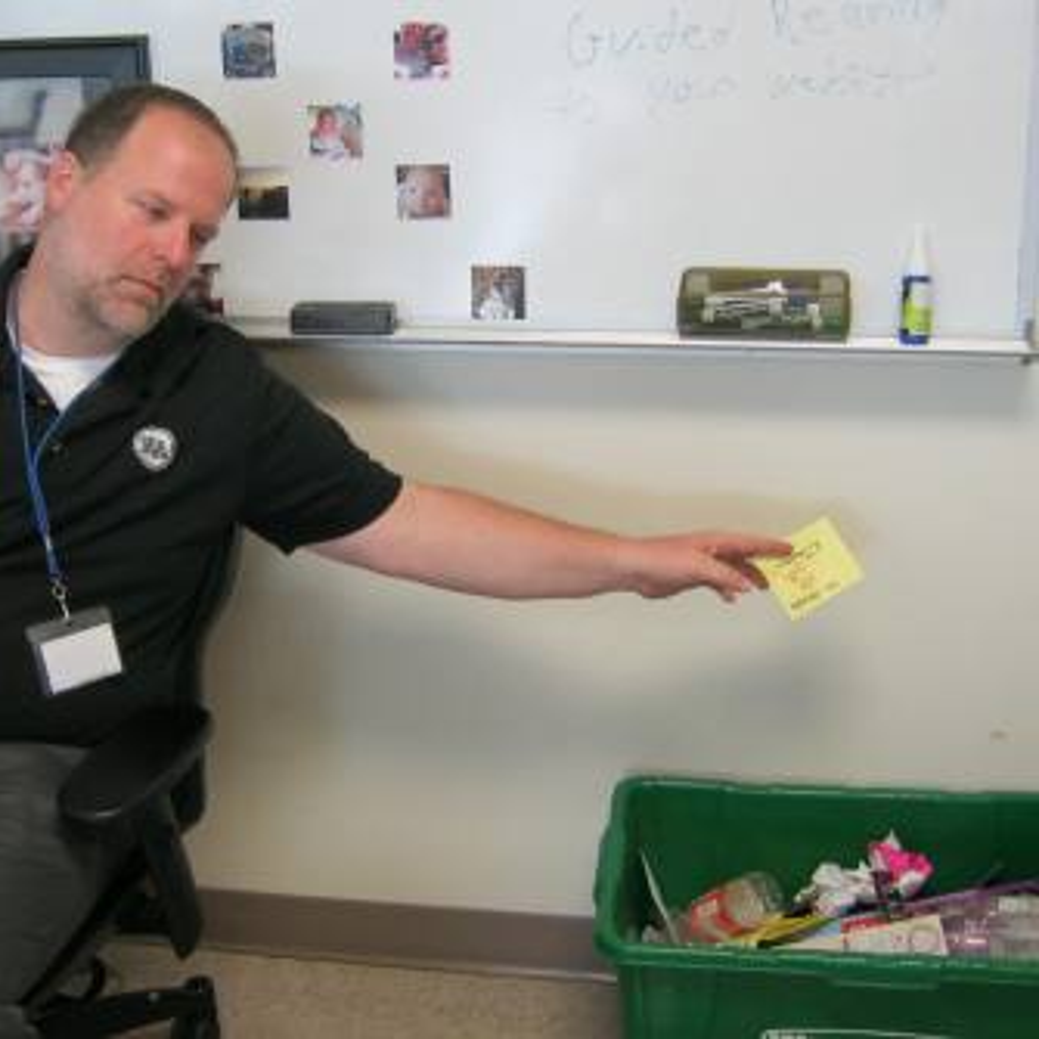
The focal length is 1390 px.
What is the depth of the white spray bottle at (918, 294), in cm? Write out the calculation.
Opposite edges: (919, 227), (914, 345)
Physical size ≈ 13.9 cm
Apparent size = √((919 - 914)² + (345 - 227)²) = 118 px
Distance from the camera = focal length · physical size / apparent size = 1390 · 13.9 / 118 = 163.7 cm
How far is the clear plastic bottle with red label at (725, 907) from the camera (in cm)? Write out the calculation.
Opposite edges: (681, 933), (780, 888)
Physical size ≈ 14.5 cm
Apparent size = √((780 - 681)² + (933 - 888)²) = 109 px
Distance from the camera = focal length · physical size / apparent size = 1390 · 14.5 / 109 = 184.9 cm
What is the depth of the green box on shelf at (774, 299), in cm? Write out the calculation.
Opposite edges: (675, 301), (851, 306)
Physical size ≈ 21.3 cm
Apparent size = √((851 - 675)² + (306 - 301)²) = 176 px
Distance from the camera = focal length · physical size / apparent size = 1390 · 21.3 / 176 = 168.2 cm
